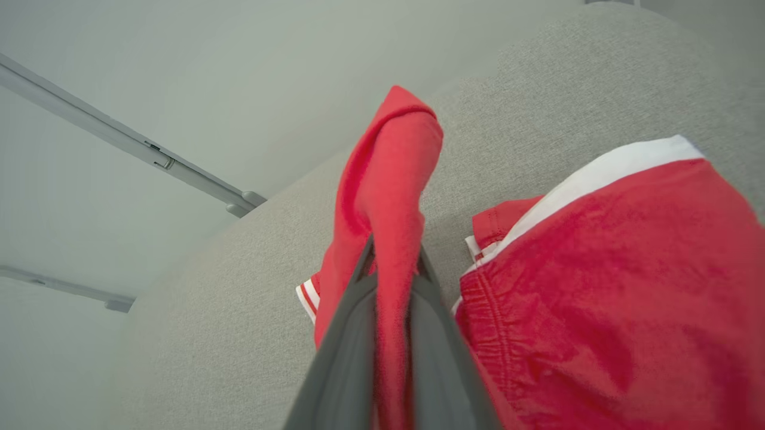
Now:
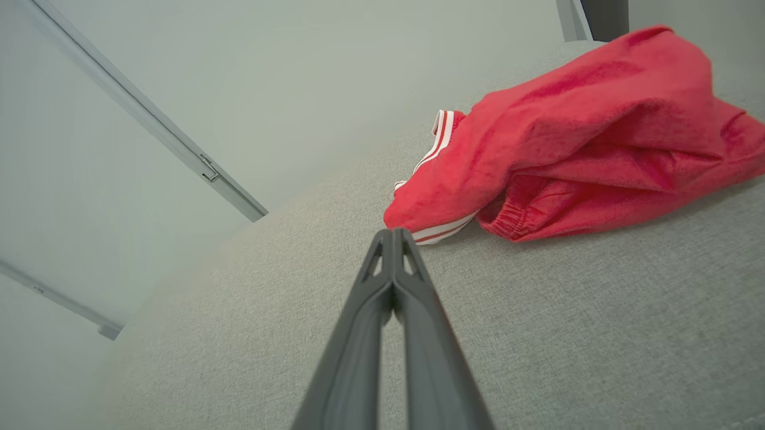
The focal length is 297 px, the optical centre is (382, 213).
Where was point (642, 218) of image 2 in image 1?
out of view
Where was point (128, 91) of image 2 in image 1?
out of view
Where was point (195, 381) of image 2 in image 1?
out of view
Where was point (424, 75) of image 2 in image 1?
[369, 15]
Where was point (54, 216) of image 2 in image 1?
out of view
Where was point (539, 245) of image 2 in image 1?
out of view
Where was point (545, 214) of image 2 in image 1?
out of view
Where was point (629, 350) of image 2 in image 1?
out of view
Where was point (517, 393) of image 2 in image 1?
out of view
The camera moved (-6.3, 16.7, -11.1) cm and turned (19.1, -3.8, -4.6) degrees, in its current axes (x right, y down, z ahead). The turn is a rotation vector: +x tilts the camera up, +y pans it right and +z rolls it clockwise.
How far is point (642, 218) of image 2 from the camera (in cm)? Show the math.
Match in image 1: out of view, so can't triangulate
Estimated depth ≈ 17.0 cm
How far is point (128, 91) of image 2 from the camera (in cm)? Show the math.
Match in image 1: out of view, so can't triangulate
Estimated depth ≈ 67.3 cm
